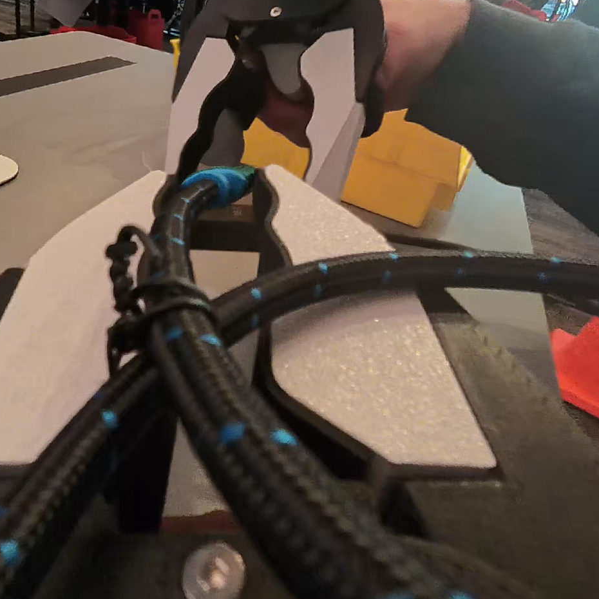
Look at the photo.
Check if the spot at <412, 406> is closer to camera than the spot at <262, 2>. yes
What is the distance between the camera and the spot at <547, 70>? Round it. Approximately 31 cm.
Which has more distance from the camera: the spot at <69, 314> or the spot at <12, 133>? The spot at <12, 133>, it's more distant.
